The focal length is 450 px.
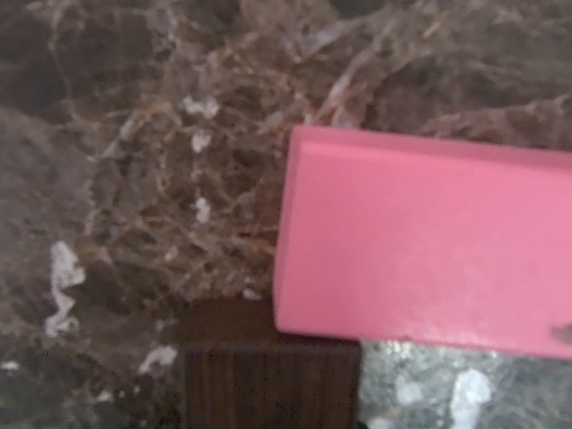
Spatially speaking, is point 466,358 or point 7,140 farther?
point 466,358

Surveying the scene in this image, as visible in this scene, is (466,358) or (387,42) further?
(466,358)

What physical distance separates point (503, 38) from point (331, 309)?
4.8 cm

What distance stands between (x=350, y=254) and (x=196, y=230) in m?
0.029

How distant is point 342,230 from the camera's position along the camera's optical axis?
2.60 inches

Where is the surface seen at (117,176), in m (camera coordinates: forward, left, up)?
(0.077, 0.030, 0.006)

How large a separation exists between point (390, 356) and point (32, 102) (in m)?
0.079

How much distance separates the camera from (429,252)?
0.068m

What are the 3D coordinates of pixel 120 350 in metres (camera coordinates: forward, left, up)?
(0.089, 0.033, -0.025)

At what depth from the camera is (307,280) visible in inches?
2.70

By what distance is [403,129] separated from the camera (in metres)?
0.077

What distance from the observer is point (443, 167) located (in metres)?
0.064

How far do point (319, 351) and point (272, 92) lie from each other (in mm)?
40

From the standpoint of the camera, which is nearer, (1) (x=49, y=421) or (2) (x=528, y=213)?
(2) (x=528, y=213)

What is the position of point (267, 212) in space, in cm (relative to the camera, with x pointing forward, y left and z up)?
(8.0, 0.4, 0.1)

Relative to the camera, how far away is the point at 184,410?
75 millimetres

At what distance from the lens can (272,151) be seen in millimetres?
77

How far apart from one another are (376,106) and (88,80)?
4.8cm

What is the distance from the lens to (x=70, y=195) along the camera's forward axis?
7.7cm

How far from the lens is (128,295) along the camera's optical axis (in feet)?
0.278
